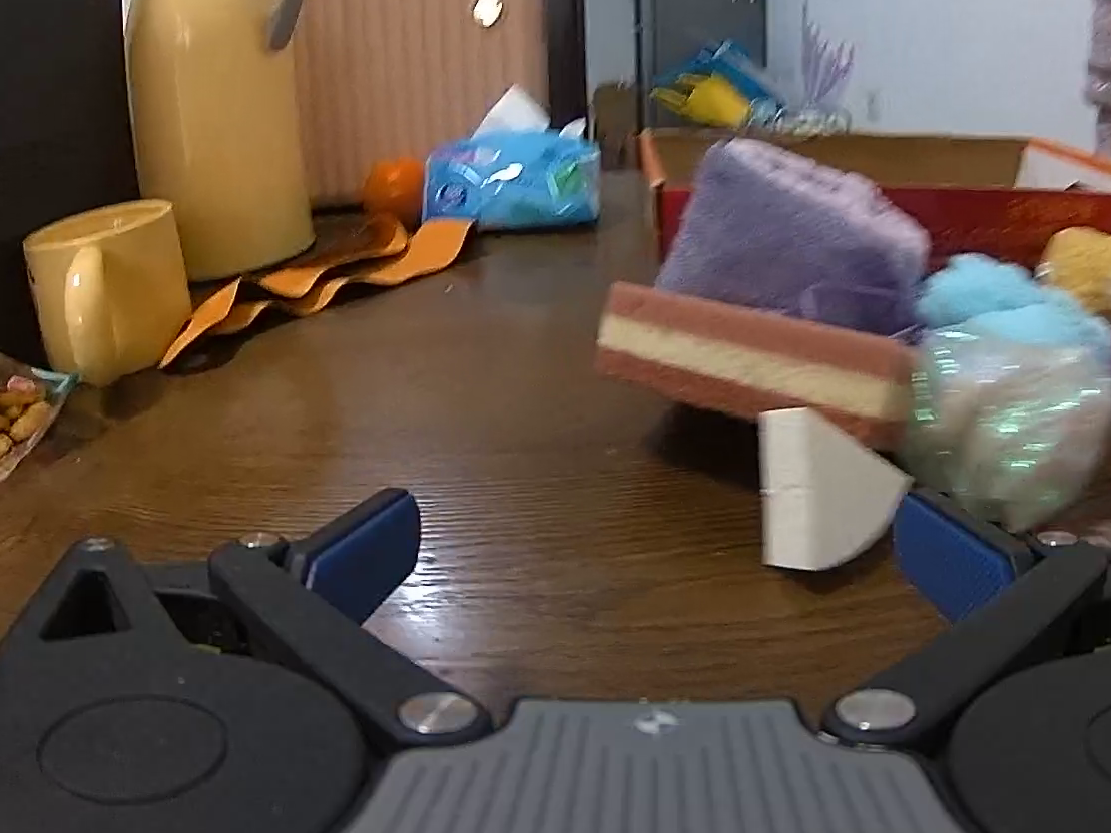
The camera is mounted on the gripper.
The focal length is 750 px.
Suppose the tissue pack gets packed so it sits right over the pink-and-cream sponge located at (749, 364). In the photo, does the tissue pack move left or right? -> Right.
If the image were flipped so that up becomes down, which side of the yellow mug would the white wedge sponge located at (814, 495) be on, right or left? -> Right.
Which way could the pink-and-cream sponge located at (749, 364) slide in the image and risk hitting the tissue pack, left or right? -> Left.
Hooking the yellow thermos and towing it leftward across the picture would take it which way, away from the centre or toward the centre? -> Away from the centre.
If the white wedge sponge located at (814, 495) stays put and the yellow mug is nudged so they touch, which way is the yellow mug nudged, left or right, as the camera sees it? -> Right.
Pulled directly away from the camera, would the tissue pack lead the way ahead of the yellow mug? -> Yes.
